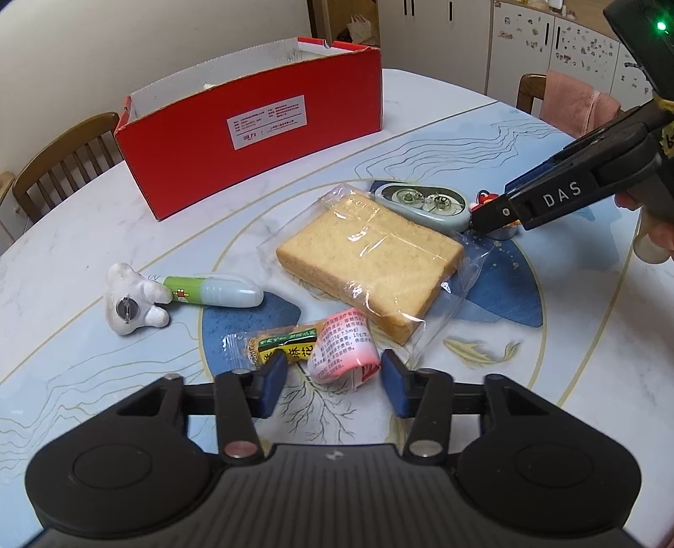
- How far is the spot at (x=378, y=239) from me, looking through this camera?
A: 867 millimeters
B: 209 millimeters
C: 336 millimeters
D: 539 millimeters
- B
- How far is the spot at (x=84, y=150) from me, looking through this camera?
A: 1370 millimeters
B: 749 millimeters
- B
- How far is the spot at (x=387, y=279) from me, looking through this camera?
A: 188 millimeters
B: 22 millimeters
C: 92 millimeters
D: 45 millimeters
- A
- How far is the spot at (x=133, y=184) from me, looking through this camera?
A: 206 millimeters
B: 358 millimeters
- B
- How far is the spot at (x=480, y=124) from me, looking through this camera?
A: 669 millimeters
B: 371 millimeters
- B
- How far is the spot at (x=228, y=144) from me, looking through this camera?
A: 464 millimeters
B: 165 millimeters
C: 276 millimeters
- C
